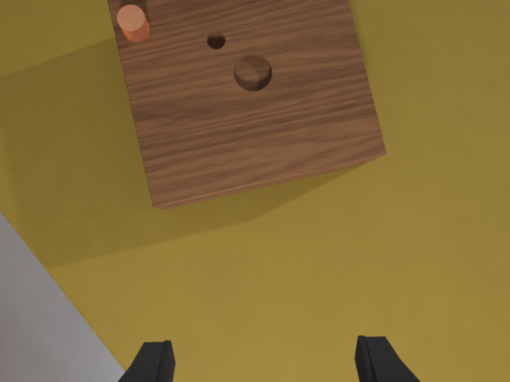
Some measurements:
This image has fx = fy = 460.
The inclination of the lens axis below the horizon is 85 degrees.
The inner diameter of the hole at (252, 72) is 1 inch.
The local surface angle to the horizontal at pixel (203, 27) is 0 degrees.
